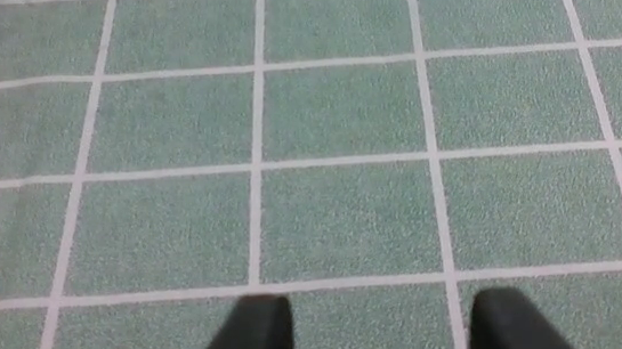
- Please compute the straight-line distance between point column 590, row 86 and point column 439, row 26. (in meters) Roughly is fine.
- 0.05 m
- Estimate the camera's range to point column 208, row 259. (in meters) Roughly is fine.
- 0.26 m
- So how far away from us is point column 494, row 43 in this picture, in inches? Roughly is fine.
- 12 in
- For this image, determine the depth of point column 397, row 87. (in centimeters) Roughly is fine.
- 30 cm
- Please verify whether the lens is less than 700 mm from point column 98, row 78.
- yes
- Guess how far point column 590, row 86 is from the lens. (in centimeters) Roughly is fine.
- 30 cm
